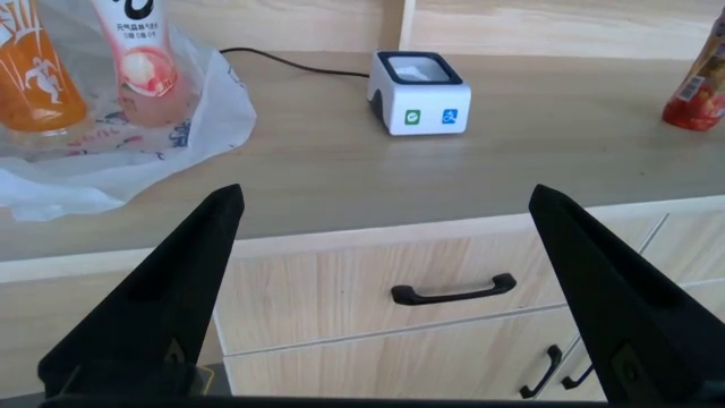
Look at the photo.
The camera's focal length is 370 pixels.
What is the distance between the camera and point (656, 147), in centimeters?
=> 45.9
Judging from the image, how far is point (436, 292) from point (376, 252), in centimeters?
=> 9.4
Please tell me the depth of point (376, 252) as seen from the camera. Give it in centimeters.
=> 31.4
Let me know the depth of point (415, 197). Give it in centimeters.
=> 33.0
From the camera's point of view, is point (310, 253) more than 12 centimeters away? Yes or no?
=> yes
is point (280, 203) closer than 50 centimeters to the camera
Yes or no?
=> yes
